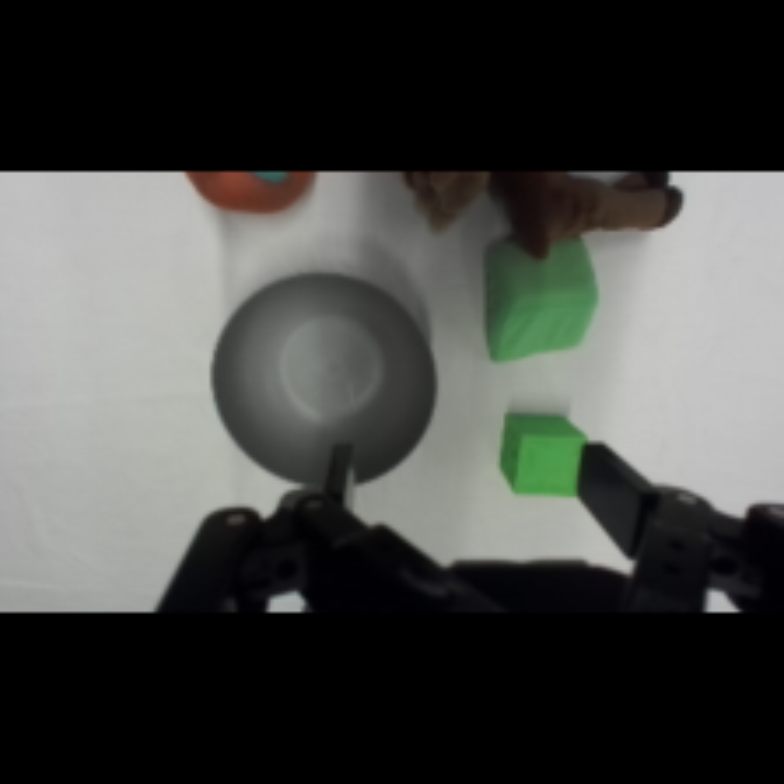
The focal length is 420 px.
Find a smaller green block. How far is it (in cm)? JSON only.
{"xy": [544, 456], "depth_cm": 35.8}
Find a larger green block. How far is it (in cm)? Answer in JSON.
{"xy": [547, 306], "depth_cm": 32.6}
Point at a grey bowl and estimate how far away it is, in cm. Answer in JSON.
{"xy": [309, 365], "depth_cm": 38.3}
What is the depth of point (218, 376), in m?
0.338
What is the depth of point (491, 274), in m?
0.346
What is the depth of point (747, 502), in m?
0.423
